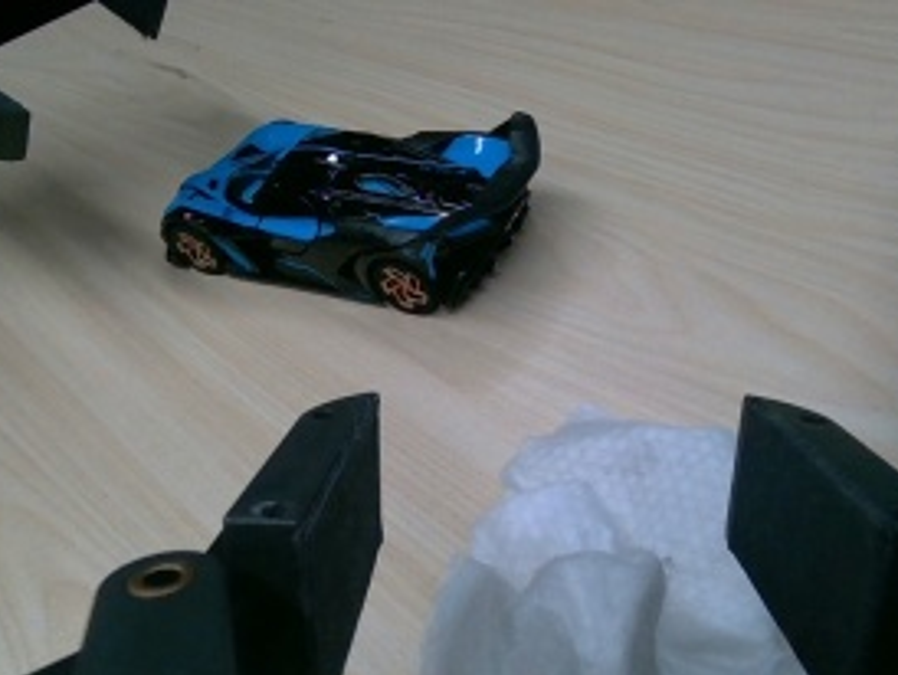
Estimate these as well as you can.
Question: With pixel x growing to the right, is the x of the car at x=355, y=214 minus the x of the white tissue at x=611, y=673 positive or negative?
Answer: Negative

Question: If the camera moved only as far as the car at x=355, y=214 is away, would it still fall short of the white tissue at x=611, y=673?
Answer: No

Question: If a gradient fades the image to black at its bottom edge, which of the car at x=355, y=214 or the white tissue at x=611, y=673 would be dimmed more?
Answer: The white tissue

Question: Suppose the white tissue at x=611, y=673 were placed in the car at x=355, y=214's spot. Would it appear larger in the camera image than it does now?
Answer: No

Question: If objects are stored in an array ordered by image column, with index 0 at the left, which gets the last index: the car at x=355, y=214 or the white tissue at x=611, y=673?
Answer: The white tissue

